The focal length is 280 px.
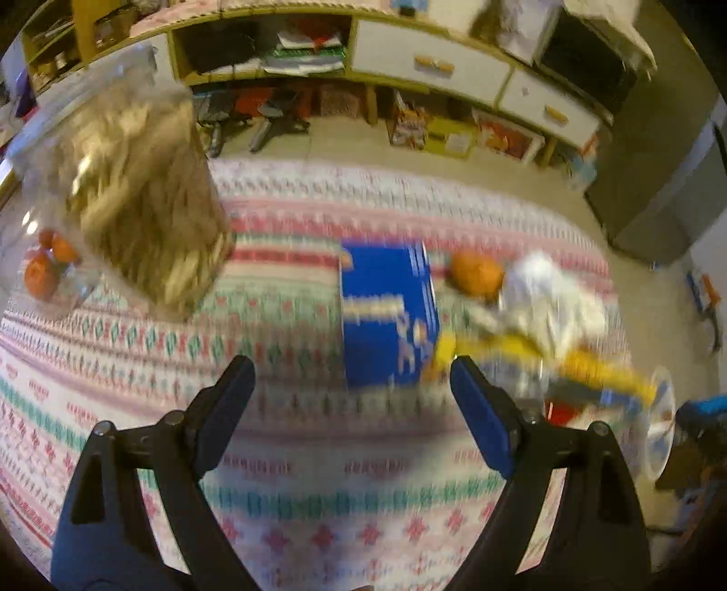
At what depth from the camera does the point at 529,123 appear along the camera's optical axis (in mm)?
704

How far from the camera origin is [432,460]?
0.468ft

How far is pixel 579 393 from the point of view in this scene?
0.339ft

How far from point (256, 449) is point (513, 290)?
0.18 meters

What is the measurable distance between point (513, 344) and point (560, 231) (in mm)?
202

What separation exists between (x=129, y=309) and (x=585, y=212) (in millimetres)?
1401

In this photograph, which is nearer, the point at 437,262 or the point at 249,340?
the point at 249,340

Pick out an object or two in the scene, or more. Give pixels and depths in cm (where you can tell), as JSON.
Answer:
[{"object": "yellow wrapper", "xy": [590, 363]}, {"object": "blue box", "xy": [386, 313], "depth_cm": 15.6}, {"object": "crumpled white wrapper", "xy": [550, 296], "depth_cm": 13.6}, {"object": "patterned worktop", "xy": [317, 500], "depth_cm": 12.3}]

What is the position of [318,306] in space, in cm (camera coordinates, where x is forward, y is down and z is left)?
(17.7, 1.3, 2.1)

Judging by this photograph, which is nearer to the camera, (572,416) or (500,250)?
(572,416)

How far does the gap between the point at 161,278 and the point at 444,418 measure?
0.19 metres

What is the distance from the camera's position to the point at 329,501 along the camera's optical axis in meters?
0.12

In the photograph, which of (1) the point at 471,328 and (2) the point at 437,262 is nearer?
(1) the point at 471,328

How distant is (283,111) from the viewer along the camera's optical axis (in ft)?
2.15

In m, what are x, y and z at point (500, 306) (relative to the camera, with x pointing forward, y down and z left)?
(0.174, 0.014, -0.103)

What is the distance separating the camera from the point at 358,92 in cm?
74.2

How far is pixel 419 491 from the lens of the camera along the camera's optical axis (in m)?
0.13

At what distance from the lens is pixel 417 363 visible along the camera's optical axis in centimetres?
14.5
